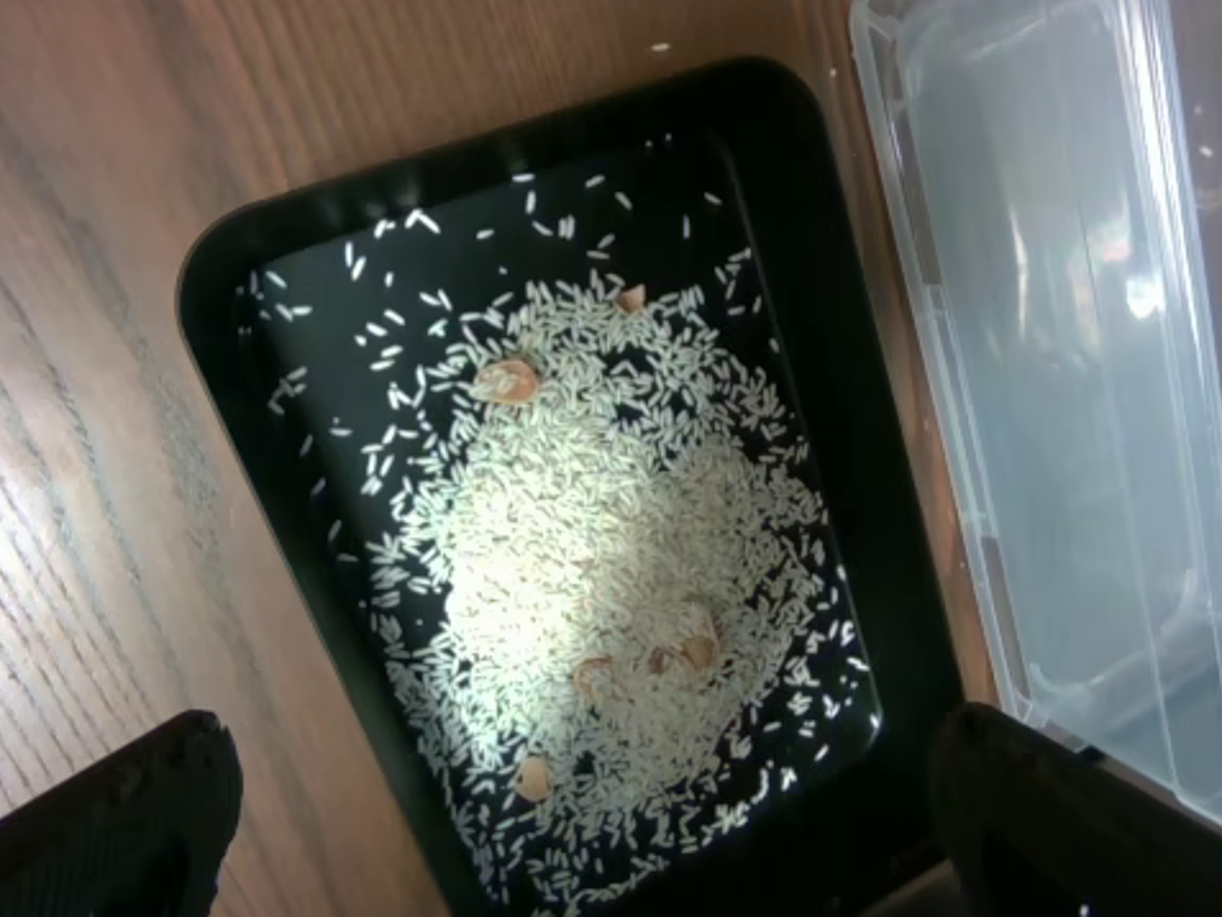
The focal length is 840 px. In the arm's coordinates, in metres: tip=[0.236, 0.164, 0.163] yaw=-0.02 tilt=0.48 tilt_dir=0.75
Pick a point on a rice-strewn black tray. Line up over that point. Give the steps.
Rice-strewn black tray: pixel (716, 134)
Where the gripper would land: (378, 493)
Error right in the picture ≈ 0.111 m
Error up in the picture ≈ 0.116 m
Picture right, in the arm's axes = (cos(yaw), sin(yaw)) = (cos(-0.02), sin(-0.02)) = (1.000, -0.020)
Picture up, in the arm's axes = (-sin(yaw), cos(yaw)) = (0.020, 1.000)
Move = error right · picture right + error up · picture up = 0.111 · (1.000, -0.020) + 0.116 · (0.020, 1.000) = (0.113, 0.114) m
Target = tip + move = (0.236, 0.164) + (0.113, 0.114) = (0.349, 0.278) m
Length of the move = √(0.113² + 0.114²) = 0.161 m
Already lined up (within 0.02 m)? 0.161 ≥ 0.02, so no
